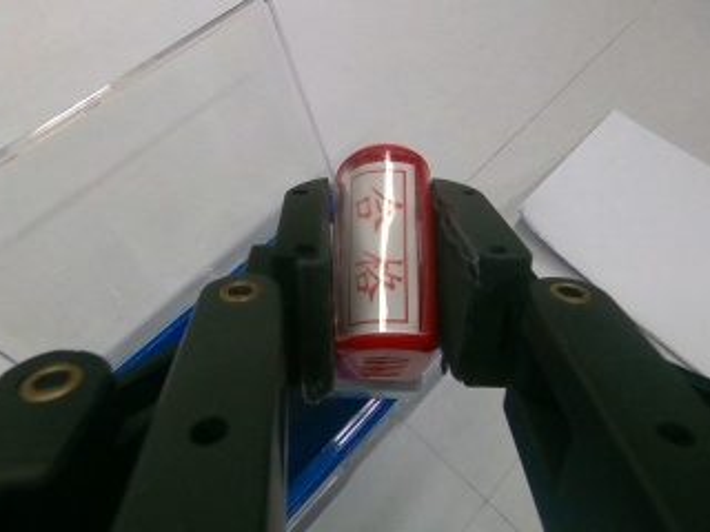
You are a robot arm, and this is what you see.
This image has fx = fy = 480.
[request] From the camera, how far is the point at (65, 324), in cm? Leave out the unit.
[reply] 20.0
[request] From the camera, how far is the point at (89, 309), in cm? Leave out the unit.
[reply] 20.3
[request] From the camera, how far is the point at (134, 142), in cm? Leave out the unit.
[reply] 24.2
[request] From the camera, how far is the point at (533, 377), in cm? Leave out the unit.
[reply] 7.8
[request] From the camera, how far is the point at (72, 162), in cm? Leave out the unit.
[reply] 23.6
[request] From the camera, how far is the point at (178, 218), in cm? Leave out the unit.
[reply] 22.4
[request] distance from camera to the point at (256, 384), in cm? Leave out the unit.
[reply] 6.0
